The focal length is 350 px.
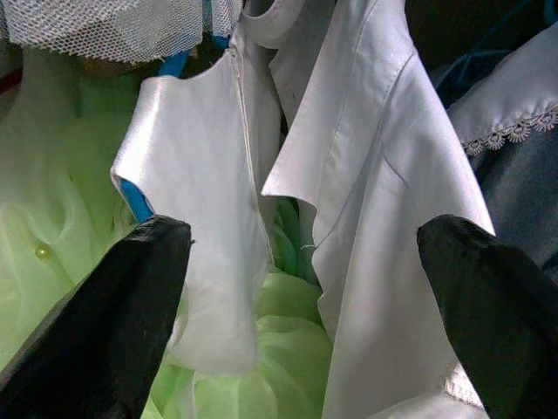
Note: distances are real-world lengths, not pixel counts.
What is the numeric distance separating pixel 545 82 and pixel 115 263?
227 millimetres

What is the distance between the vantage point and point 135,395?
2.65 inches

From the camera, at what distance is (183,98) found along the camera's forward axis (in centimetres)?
18.0

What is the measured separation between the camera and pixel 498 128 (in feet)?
0.666

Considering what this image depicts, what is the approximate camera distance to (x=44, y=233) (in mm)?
223

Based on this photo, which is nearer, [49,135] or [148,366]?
[148,366]

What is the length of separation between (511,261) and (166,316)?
7.6cm

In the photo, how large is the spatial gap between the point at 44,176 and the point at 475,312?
253 millimetres

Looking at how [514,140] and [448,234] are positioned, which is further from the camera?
[514,140]

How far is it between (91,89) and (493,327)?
310 millimetres

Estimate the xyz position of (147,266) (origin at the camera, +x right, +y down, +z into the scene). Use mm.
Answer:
(-26, 12, 70)

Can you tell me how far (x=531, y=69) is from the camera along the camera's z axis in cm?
19.8

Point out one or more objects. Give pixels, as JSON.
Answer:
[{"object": "white shirt", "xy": [384, 175]}]

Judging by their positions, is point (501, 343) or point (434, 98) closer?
point (501, 343)

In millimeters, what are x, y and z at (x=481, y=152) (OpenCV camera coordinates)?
(124, -32, 216)

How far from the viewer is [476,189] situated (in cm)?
15.3

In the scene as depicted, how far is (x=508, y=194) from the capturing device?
8.30 inches

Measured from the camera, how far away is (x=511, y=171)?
0.208m
